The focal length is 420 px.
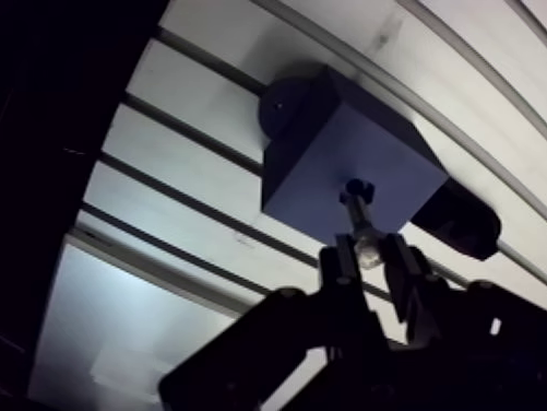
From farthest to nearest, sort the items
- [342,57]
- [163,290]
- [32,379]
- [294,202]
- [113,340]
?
[32,379]
[113,340]
[163,290]
[342,57]
[294,202]

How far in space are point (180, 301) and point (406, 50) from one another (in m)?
0.264

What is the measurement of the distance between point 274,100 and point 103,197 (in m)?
0.152

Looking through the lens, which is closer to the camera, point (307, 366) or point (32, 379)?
point (307, 366)

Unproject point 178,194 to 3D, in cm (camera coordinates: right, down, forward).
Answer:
(-7.1, -0.9, 30.9)

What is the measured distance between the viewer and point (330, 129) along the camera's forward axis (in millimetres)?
199

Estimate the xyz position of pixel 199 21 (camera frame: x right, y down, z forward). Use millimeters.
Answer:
(-46, -111, 234)

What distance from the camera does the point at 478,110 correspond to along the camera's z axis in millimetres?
264

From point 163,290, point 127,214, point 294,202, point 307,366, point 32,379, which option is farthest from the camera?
point 32,379

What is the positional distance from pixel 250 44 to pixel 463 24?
137mm

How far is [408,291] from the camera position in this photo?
13.8 centimetres

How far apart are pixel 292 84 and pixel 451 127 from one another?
12.1cm

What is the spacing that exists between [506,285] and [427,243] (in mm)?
116

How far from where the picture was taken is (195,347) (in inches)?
15.14

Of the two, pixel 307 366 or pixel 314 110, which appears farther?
pixel 307 366

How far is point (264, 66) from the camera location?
25.1 centimetres

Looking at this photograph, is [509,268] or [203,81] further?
[509,268]

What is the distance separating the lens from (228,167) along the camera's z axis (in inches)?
11.47

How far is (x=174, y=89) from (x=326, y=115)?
0.365ft

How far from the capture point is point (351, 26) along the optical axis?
23.5 cm

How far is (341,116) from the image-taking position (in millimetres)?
195

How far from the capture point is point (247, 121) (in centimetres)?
27.2

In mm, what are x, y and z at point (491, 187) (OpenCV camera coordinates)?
(172, -15, 299)
